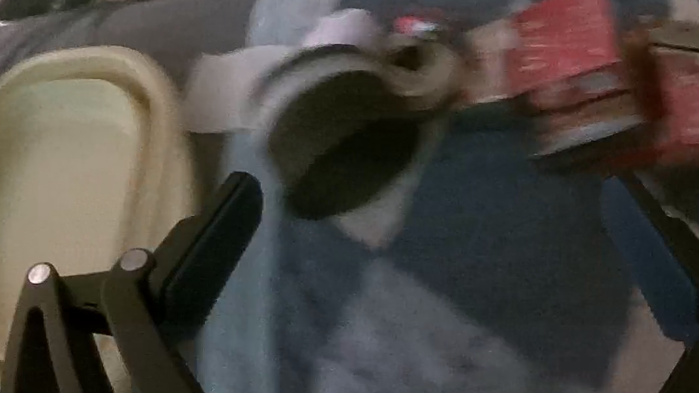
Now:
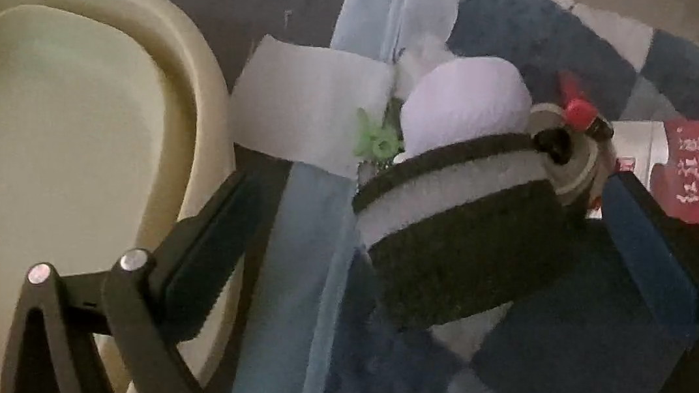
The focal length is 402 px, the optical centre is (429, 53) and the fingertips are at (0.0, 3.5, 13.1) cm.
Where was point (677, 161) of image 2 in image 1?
[522, 42]
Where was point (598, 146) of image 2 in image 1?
[455, 52]
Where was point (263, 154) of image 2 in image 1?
[212, 133]
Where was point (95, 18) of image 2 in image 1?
[78, 77]
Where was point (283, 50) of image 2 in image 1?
[214, 58]
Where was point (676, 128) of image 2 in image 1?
[519, 16]
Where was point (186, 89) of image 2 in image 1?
[151, 106]
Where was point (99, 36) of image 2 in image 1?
[85, 89]
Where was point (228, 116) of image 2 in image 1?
[183, 115]
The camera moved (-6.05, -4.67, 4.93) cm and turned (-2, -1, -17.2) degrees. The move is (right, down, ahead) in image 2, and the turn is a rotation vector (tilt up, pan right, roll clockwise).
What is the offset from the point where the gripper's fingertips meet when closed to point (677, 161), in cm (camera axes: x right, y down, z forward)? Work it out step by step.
Same point in image 1: (522, 42)
Lens distortion: too large to triangulate
Depth ≈ 14.6 cm
Right of the camera ≈ 10.8 cm
Down from the camera ≈ 4.7 cm
Offset = (right, down, depth) - fingertips = (10.8, 4.7, 14.6) - (0.0, 3.5, 13.1) = (10.8, 1.2, 1.5) cm
Between the fingers? no
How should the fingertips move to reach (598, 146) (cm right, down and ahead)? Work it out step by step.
Same point in image 1: (455, 52)
Lens distortion: too large to triangulate
Depth ≈ 16.2 cm
Right of the camera ≈ 7.5 cm
Down from the camera ≈ 4.1 cm
Offset = (right, down, depth) - fingertips = (7.5, 4.1, 16.2) - (0.0, 3.5, 13.1) = (7.5, 0.6, 3.1) cm
Between the fingers? no
